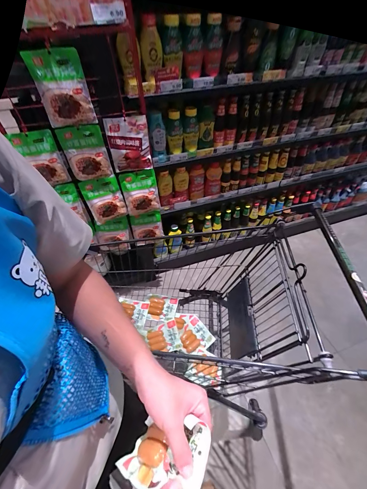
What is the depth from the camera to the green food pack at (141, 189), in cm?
104.2
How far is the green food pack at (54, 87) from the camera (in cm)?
70.0
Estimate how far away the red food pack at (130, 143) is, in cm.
89.1
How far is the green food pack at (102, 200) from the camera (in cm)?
101.0
